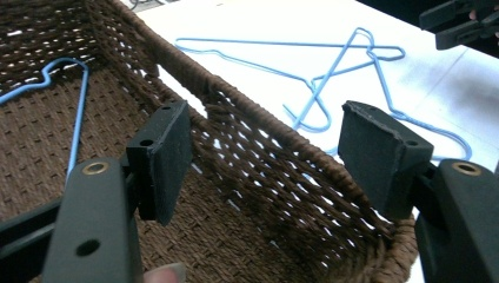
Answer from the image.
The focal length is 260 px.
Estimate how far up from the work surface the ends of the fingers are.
14.4 centimeters

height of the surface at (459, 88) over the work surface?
0.0 centimeters

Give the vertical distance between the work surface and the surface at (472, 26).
10.3 centimeters

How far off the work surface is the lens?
22.4 centimeters

